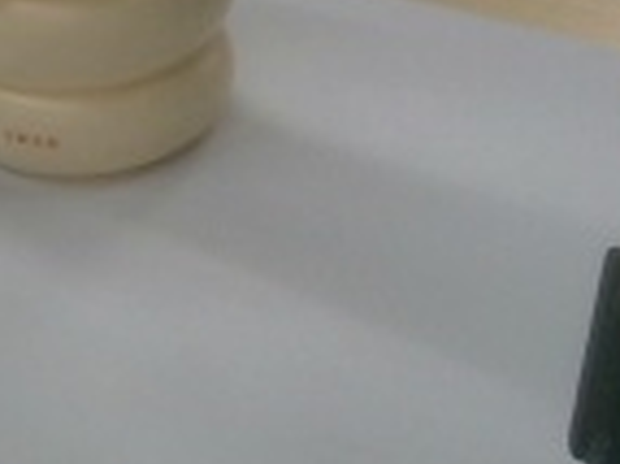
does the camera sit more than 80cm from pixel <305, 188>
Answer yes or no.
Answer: no
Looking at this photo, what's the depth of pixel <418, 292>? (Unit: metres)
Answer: 0.277
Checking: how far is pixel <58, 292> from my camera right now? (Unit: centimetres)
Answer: 26.3
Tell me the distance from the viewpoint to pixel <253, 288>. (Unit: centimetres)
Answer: 27.2
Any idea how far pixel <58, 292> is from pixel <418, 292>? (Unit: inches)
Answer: 4.0
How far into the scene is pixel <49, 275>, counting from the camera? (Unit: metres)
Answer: 0.268
